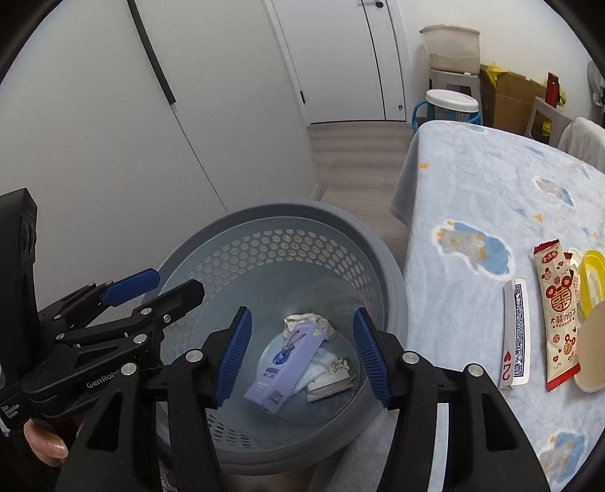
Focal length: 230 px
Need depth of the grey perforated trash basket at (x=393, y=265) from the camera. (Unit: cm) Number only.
16.3

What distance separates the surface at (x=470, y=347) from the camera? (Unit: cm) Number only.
12.2

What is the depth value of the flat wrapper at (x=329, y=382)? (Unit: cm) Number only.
32.1

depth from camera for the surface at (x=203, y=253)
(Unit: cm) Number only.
27.3

